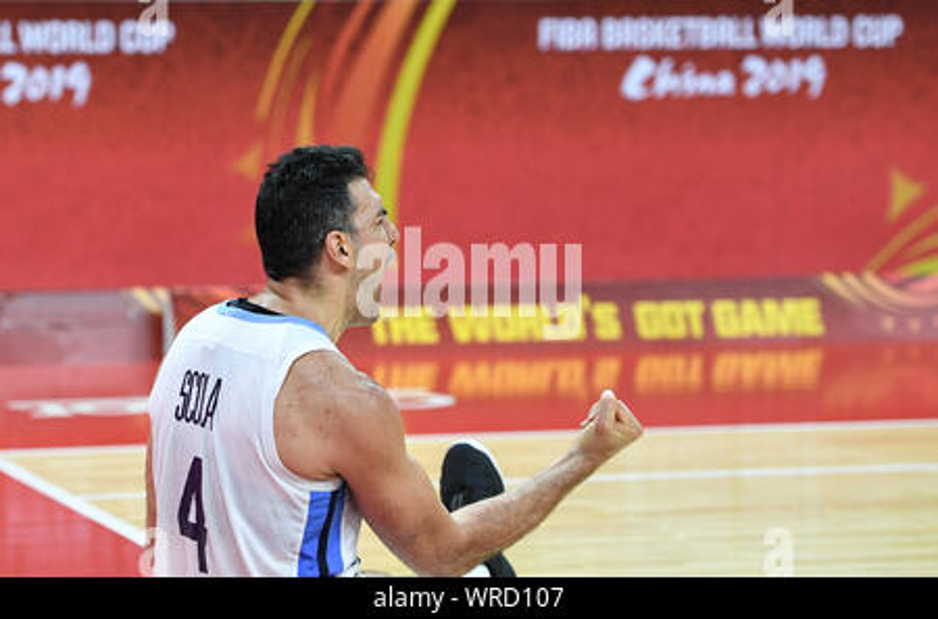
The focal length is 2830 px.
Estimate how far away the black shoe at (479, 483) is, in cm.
632.8
